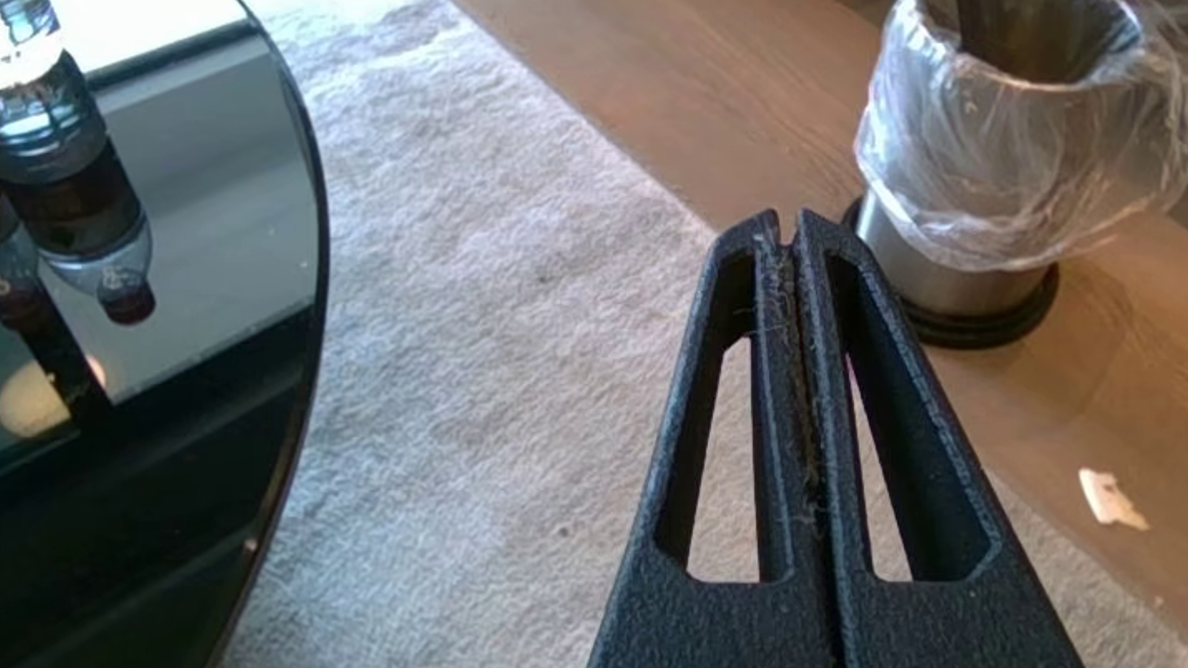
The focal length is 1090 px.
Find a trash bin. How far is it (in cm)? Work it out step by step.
Location: (1032, 108)
Edges: (866, 103), (1170, 206)
Size in the image = √((1170 - 866)² + (206 - 103)²) = 321 px
True size ≈ 26.5 cm
Depth = focal length · true size / size in the image = 1090 · 26.5 / 321 = 90.0 cm
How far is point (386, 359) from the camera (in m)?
1.009
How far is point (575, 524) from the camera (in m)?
0.910
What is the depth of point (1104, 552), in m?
0.923
